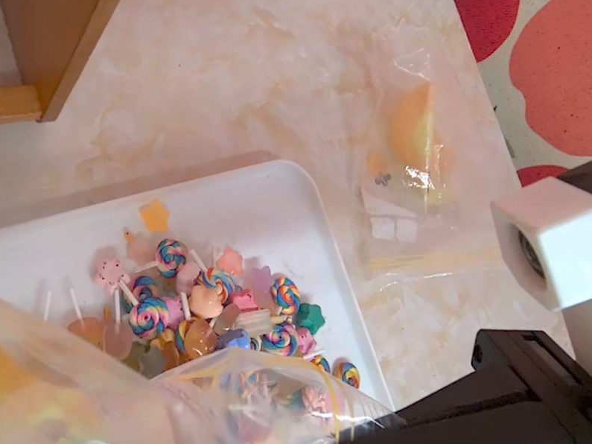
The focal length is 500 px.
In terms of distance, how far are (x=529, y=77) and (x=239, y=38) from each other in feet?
1.470

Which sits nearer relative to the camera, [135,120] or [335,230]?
[135,120]

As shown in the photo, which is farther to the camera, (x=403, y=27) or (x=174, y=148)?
(x=403, y=27)

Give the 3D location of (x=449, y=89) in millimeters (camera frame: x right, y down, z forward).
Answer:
(167, -142, 644)

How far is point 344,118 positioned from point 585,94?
35.1 cm

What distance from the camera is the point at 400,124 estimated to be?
52.1cm

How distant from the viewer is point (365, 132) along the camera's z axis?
53.0cm

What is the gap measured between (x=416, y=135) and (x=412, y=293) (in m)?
0.140

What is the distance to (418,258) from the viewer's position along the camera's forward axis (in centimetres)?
52.2

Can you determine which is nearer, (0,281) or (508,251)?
(508,251)

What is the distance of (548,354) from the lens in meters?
0.225

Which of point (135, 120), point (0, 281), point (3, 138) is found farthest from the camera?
point (135, 120)

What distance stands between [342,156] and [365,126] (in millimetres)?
52

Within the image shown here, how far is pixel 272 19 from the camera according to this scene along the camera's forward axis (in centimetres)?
48.7

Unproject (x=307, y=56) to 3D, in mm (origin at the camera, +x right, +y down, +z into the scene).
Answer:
(5, -149, 504)

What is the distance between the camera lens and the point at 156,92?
38.1 cm

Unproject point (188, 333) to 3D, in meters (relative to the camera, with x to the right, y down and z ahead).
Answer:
(-0.069, 0.067, 0.310)

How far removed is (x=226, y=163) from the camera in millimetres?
408

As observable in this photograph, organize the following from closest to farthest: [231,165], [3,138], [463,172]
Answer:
[3,138], [231,165], [463,172]

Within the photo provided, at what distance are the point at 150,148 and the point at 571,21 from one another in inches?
22.36

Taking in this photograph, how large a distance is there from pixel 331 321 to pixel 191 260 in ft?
0.459

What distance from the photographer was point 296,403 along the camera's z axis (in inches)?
7.27

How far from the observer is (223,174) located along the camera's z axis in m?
0.390
